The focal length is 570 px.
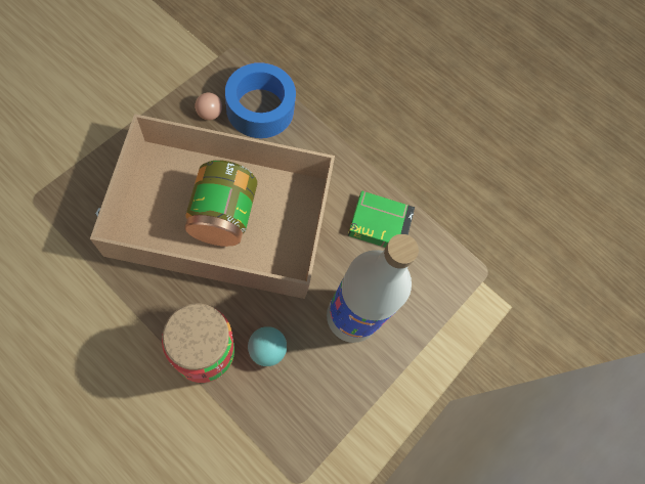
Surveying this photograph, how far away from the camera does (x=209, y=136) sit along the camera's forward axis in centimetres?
84.1

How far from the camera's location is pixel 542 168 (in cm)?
171.7

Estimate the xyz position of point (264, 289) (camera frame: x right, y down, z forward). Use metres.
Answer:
(-0.084, 0.068, 0.829)

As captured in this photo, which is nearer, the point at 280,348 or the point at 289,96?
the point at 280,348

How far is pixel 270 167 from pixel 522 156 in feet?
3.525

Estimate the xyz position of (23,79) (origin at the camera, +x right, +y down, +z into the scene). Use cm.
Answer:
(-48.8, -26.5, 90.9)

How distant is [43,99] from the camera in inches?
35.46

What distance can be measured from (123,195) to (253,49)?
41.36 inches

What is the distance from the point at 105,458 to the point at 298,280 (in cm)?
33.8

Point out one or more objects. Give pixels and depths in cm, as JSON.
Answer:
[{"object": "jar", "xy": [199, 343], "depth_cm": 67.7}, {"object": "box", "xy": [380, 219], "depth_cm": 86.8}]

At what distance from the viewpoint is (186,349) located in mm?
673

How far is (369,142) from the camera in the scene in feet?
5.518

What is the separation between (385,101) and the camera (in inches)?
68.36

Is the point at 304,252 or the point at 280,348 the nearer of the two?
the point at 280,348

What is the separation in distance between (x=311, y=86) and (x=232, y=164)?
999 mm

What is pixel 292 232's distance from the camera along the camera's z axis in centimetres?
86.8

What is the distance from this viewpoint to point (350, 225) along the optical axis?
88.0cm

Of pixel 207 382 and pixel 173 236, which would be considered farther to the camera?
pixel 173 236
